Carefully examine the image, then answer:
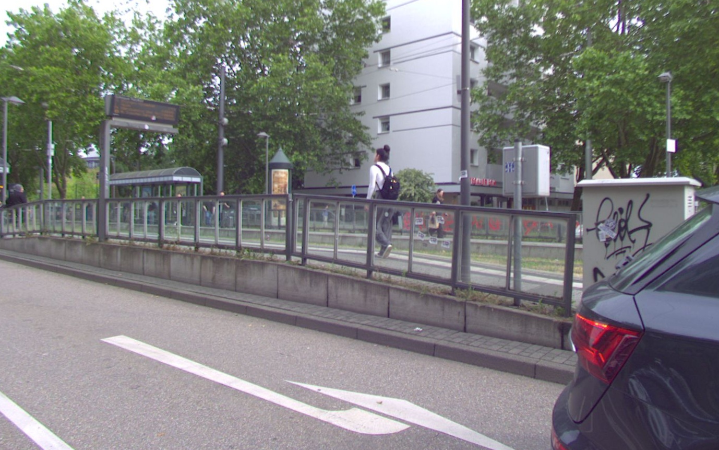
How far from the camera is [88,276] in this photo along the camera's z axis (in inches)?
410

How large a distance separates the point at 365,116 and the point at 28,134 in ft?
107

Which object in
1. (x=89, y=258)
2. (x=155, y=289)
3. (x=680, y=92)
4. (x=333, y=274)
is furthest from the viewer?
(x=680, y=92)

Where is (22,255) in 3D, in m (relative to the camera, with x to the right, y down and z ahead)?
(-9.35, 0.81, 14.60)

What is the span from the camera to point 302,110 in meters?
33.9

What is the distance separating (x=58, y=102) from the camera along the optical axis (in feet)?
127

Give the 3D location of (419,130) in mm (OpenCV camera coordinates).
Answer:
(4761, -7276, 40832)

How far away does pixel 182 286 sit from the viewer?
8.71 meters

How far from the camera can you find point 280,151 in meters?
33.4

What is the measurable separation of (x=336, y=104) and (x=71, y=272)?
31333 mm

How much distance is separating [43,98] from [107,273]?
37.6m

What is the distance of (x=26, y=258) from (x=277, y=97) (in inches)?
922

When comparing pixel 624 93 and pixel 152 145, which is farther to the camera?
pixel 152 145

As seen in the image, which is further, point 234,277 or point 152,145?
point 152,145

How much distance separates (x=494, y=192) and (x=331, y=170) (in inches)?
594

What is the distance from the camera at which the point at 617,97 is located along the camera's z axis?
25470mm

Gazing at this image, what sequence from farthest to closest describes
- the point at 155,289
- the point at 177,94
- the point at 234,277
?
1. the point at 177,94
2. the point at 155,289
3. the point at 234,277

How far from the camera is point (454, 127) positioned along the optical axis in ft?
129

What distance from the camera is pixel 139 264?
9999 mm

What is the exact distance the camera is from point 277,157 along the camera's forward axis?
32.9 meters

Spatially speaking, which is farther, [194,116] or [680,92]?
[194,116]

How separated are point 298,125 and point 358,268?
32.0 meters

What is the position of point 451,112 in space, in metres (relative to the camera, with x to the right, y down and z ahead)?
(6.95, -8.25, 39.03)
